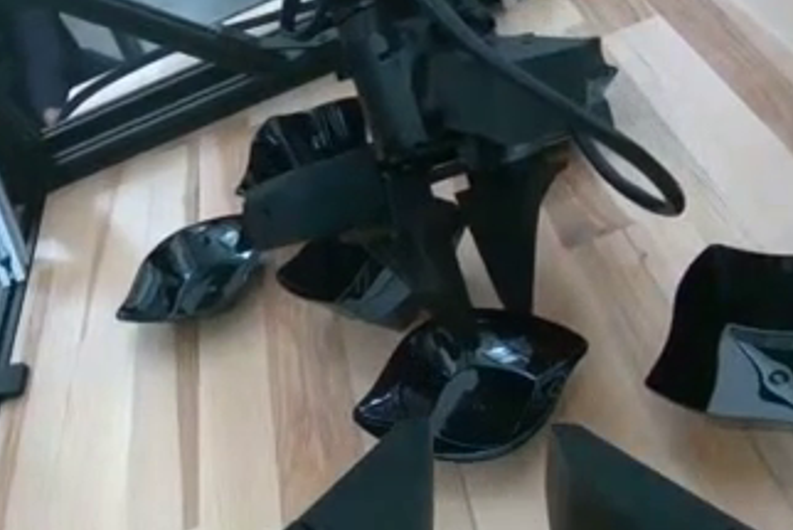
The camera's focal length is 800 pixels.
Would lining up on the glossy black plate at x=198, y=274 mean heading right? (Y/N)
N

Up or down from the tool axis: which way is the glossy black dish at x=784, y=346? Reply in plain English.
Move the gripper down.

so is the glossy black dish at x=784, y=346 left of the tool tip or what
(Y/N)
N

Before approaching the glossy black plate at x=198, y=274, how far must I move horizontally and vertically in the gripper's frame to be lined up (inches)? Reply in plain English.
Move 5.6 inches left and 3.6 inches down.

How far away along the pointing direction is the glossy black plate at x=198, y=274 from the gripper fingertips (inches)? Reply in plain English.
14.6 inches ahead.

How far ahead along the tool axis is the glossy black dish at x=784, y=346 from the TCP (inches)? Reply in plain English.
9.0 inches forward.

